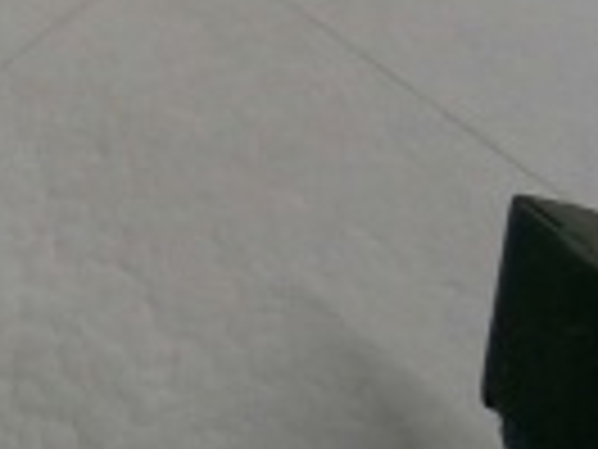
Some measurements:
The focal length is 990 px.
<question>depth of the surface at (323,224)
(A) 135 millimeters
(B) 74 millimeters
(C) 447 millimeters
(D) 246 millimeters</question>
<answer>(A)</answer>
<question>depth of the surface at (591,15)
(A) 161 millimeters
(B) 238 millimeters</question>
<answer>(A)</answer>
<question>depth of the surface at (554,156)
(A) 147 millimeters
(B) 93 millimeters</question>
<answer>(A)</answer>
<question>depth of the surface at (396,269)
(A) 134 millimeters
(B) 207 millimeters
(C) 87 millimeters</question>
<answer>(A)</answer>
<question>depth of the surface at (215,79)
(A) 33 millimeters
(B) 143 millimeters
(C) 69 millimeters</question>
<answer>(B)</answer>
